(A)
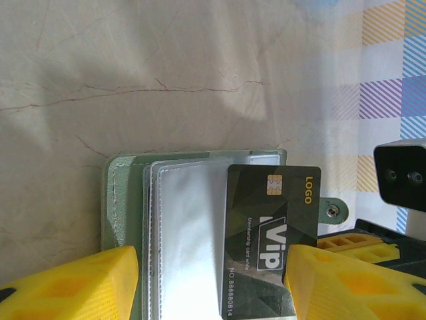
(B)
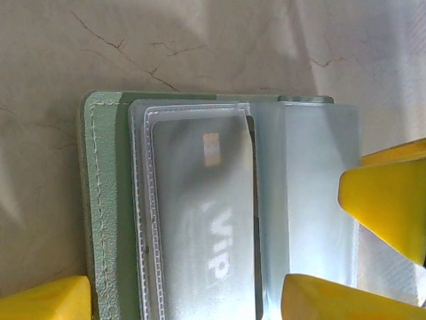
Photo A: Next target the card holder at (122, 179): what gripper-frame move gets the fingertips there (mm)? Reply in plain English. 31 mm to the left, 26 mm up and 11 mm forward from the fingertips.
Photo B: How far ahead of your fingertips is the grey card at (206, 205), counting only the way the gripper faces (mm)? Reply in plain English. Close to 31 mm.
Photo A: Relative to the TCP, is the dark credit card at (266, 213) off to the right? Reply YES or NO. YES
